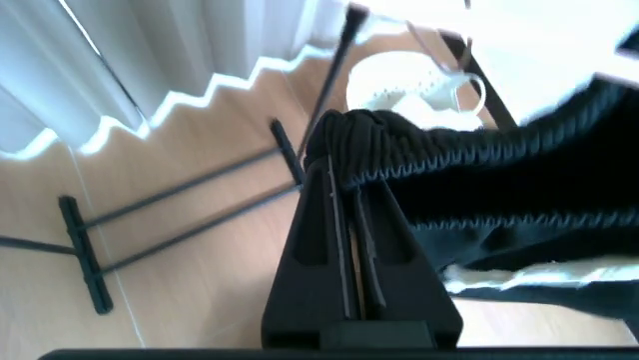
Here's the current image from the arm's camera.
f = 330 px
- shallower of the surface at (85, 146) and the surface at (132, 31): the surface at (132, 31)
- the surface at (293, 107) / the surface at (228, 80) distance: 284 millimeters
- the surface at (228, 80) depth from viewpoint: 1325 millimeters
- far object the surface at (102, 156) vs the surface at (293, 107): the surface at (293, 107)
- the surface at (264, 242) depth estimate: 1178 millimeters
